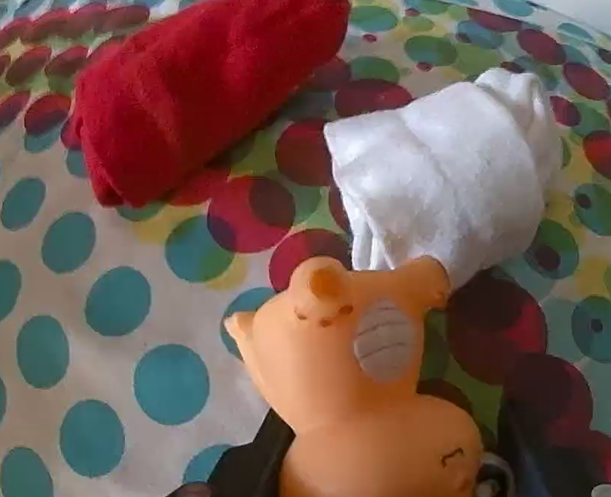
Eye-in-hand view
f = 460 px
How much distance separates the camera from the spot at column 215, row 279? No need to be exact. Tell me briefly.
The spot at column 215, row 279 appears at a camera distance of 6 inches.

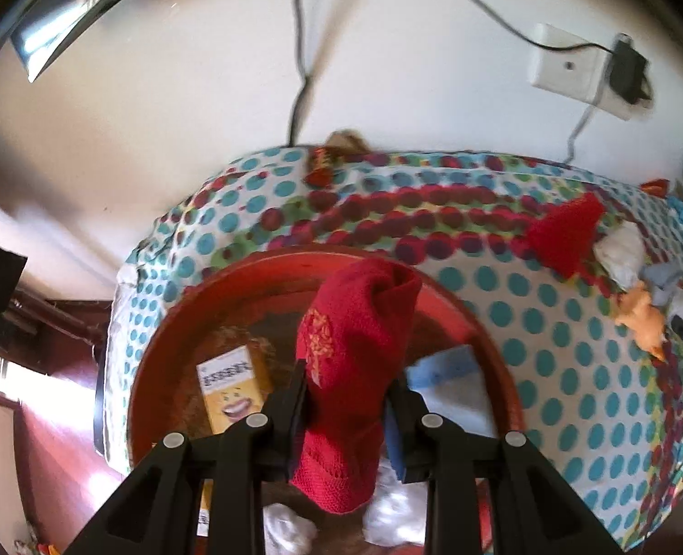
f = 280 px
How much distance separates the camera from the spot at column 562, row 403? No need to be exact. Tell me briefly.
The spot at column 562, row 403 appears at a camera distance of 6 inches.

